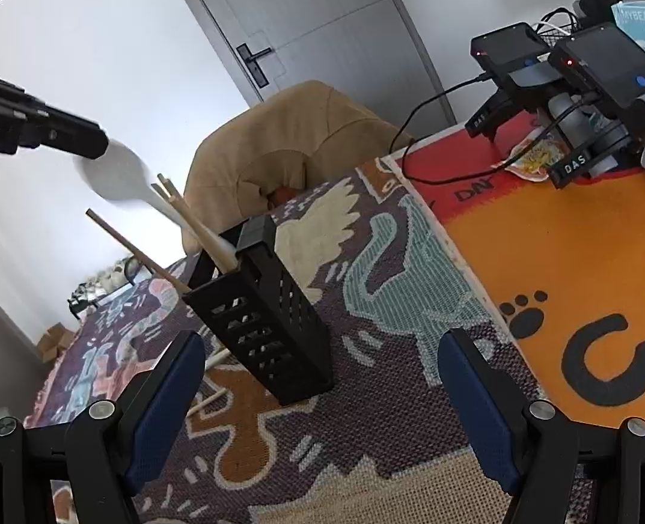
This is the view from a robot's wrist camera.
**Question:** The surface at <473, 189> or the surface at <285, 179>: which one is farther away from the camera? Answer in a sentence.
**Answer:** Given the surface at <473, 189> and the surface at <285, 179>, the farther one from the lens is the surface at <285, 179>.

**Question:** If you measured from the camera, how much farther would the surface at <175, 254> be than the surface at <626, 255>? Answer in a sentence.
**Answer:** How much farther the surface at <175, 254> is than the surface at <626, 255> from the camera: 187.0 cm.

**Question:** How far are the surface at <473, 189> and the surface at <445, 76> from each other? Answer in a sentence.
**Answer:** The straight-line distance between the surface at <473, 189> and the surface at <445, 76> is 141.3 cm.

**Question:** Need depth of the surface at <532, 266> from the camera. Answer in a sentence.
**Answer:** The scene depth at the surface at <532, 266> is 26.3 cm.

**Question:** What depth would a depth sensor at the camera report for the surface at <279, 451>? Answer in a sentence.
**Answer:** From the look of it, the surface at <279, 451> is 24.2 cm from the camera.

**Question:** Compute the depth of the surface at <445, 76> in camera coordinates. Answer in a sentence.
**Answer:** The surface at <445, 76> is at a depth of 149.9 cm.

